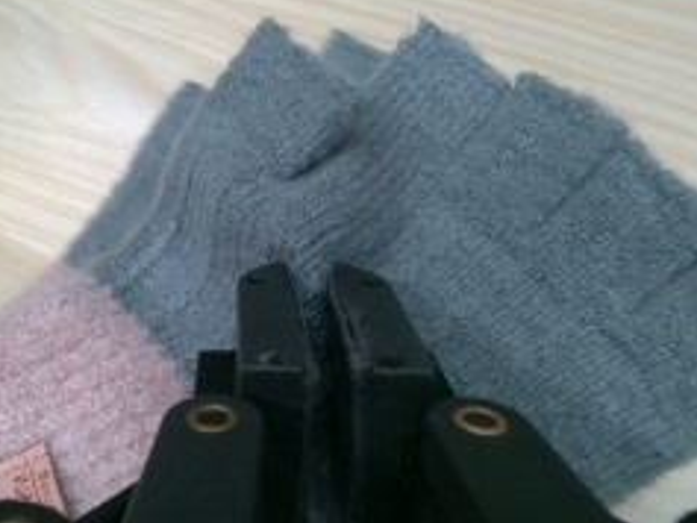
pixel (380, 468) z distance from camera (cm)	6.7
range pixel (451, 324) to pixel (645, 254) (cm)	3.2
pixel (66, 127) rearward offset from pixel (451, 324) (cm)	8.0
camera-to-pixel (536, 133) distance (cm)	11.0
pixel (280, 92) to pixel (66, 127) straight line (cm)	10.7
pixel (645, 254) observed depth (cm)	10.8
